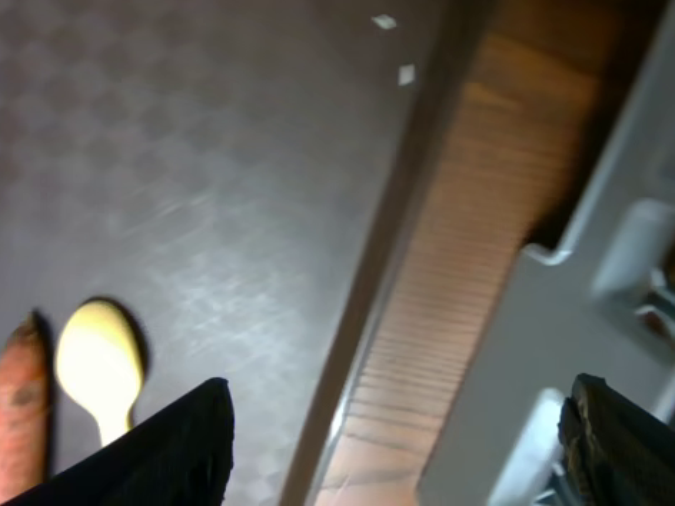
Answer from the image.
1. can u tell if the orange-brown stick located at column 16, row 405 is left or right of gripper
left
2. Forward gap along the tool axis between gripper tips and the orange-brown stick located at column 16, row 405, in mm?
74mm
